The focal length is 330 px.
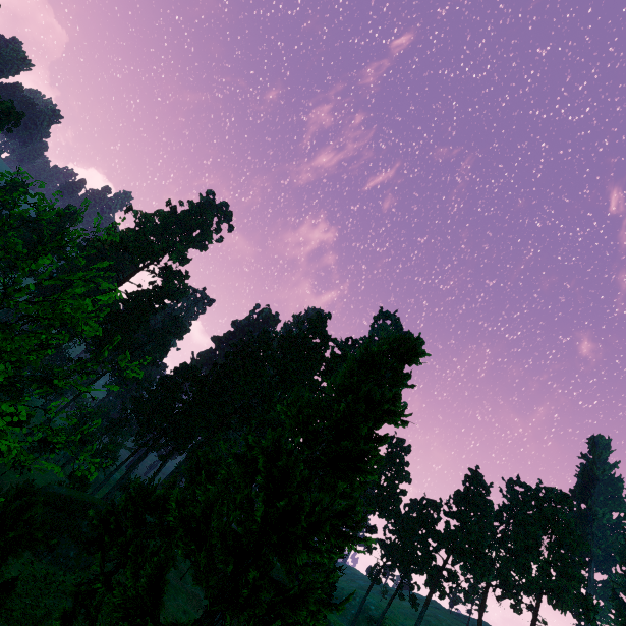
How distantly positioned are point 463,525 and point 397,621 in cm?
3024

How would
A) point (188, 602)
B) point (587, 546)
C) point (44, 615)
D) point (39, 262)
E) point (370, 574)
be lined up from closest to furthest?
point (39, 262) < point (44, 615) < point (188, 602) < point (587, 546) < point (370, 574)

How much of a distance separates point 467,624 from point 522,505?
39.9 metres

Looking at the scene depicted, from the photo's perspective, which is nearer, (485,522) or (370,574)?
(485,522)

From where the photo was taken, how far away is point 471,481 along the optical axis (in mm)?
56649

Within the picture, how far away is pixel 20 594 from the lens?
850 inches

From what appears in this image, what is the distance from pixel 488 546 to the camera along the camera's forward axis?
181ft

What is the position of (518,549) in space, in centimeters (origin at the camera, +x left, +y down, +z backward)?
(-3242, 3731, -5188)

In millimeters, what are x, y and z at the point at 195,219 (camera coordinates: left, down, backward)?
(25331, -20188, -70008)

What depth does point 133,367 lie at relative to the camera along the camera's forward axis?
10.4 m

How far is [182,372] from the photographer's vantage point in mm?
61211

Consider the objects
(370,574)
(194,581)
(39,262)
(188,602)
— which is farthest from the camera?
(370,574)

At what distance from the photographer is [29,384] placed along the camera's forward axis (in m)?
48.1

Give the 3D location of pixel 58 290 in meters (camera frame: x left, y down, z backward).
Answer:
(57.63, -5.04, -73.17)

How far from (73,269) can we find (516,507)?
316 ft

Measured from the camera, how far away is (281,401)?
52551 mm

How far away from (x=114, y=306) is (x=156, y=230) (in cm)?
1744

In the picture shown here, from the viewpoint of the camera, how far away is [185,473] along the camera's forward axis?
22.7 meters

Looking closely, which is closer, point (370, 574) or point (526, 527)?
point (526, 527)

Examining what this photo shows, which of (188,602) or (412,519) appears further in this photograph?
(412,519)

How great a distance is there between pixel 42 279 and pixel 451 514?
64158 mm

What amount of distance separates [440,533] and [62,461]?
216 ft

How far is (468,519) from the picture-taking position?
50096 mm
